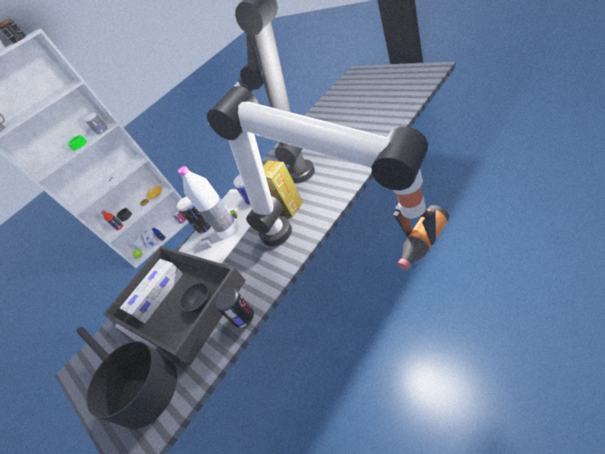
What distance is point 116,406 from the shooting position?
1.011 metres

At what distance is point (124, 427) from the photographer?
96.9 cm

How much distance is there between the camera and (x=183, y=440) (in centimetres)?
169.9

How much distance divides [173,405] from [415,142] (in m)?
0.902

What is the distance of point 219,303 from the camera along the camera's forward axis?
3.252ft

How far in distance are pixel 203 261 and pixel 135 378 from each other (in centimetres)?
39.9

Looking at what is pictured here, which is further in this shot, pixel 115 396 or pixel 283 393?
pixel 283 393

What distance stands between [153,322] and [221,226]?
1.301 ft

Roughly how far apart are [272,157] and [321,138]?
2.918ft

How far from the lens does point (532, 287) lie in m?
1.578

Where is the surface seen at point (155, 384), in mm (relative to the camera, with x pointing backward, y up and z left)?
(-926, -409, 384)

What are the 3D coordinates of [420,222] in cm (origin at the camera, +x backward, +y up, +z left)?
(-91.1, 1.3, -30.2)

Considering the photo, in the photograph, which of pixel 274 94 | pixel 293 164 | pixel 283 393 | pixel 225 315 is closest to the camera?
pixel 225 315

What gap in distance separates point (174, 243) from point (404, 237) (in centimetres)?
177.1

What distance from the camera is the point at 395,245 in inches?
78.77

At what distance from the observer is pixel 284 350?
5.968 feet

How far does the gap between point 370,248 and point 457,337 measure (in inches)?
26.58

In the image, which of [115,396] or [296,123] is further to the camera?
[115,396]

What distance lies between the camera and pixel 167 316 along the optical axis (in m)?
1.184

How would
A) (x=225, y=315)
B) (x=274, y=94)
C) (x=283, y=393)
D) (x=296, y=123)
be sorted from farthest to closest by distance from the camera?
(x=283, y=393) > (x=274, y=94) > (x=225, y=315) > (x=296, y=123)

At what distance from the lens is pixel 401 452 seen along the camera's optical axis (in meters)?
1.353

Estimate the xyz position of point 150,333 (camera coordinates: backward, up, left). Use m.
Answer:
(-1.162, -0.348, 0.496)
